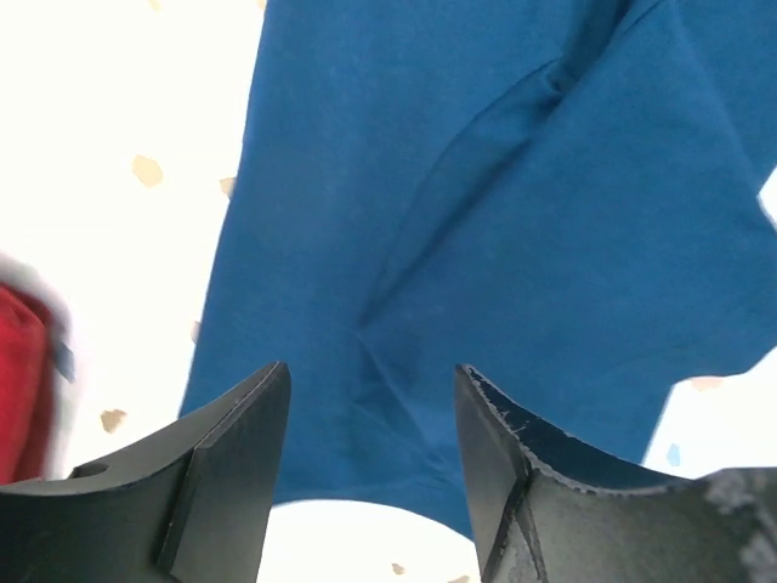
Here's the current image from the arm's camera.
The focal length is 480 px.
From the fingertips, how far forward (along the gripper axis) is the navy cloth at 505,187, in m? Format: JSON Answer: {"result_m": 0.081}
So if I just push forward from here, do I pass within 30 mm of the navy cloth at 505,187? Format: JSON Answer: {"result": false}
